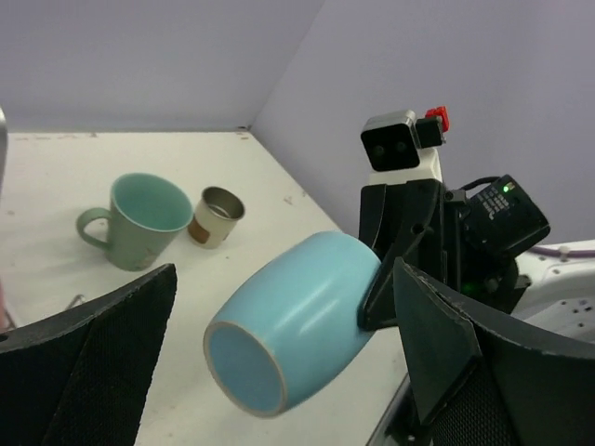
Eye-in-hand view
(1) If a function returns true when its first argument is nearer the camera, does `check(the mug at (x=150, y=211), the light blue cup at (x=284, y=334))` return true?
a: yes
b: no
Solution: b
(2) Moving straight from the camera at a steady speed, which of the mug or the light blue cup would be reached sooner?
a: the light blue cup
b: the mug
Solution: a
(3) Seen from the camera, to align the gripper with the mug, should I move the gripper left or right?
a: left
b: right
Solution: a
(4) If a flashlight at the light blue cup were aimed straight at the mug, which way across the photo would its beam point, right or left?
a: left
b: right
Solution: a
(5) Reading the picture as a north-up map, is the light blue cup further south than the mug?
a: no
b: yes
Solution: b
